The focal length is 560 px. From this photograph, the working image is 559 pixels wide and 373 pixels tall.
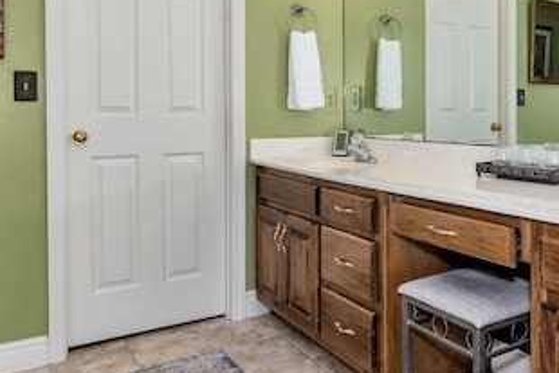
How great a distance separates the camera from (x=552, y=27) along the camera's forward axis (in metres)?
1.82

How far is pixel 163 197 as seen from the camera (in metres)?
2.80

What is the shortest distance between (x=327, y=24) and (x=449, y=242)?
1.75 m

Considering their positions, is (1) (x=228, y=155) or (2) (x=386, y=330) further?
(1) (x=228, y=155)

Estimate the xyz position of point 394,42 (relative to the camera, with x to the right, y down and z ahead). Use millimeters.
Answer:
(569, -717, 2661)

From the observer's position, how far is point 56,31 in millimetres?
2434

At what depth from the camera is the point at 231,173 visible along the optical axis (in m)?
2.85

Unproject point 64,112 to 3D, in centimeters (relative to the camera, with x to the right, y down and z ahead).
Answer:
(-87, -32, 252)

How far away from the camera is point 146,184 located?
2757 millimetres

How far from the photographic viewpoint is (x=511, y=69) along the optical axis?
2.01m

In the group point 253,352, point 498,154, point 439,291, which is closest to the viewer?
point 439,291

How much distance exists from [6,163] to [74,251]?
473 mm

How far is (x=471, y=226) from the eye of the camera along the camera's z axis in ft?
4.84

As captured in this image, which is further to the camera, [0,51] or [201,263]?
[201,263]

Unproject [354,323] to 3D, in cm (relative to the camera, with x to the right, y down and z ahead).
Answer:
(28, 49, 204)

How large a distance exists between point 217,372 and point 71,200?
97 cm

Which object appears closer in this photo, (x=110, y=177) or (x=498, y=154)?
(x=498, y=154)

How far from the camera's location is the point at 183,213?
2.84 metres

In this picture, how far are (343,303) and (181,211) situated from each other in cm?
107

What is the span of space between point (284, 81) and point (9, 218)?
4.33 feet

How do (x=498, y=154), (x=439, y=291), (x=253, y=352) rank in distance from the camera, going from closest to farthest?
(x=439, y=291) < (x=498, y=154) < (x=253, y=352)

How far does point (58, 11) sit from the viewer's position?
2429 mm

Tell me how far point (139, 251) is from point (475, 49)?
5.83 ft
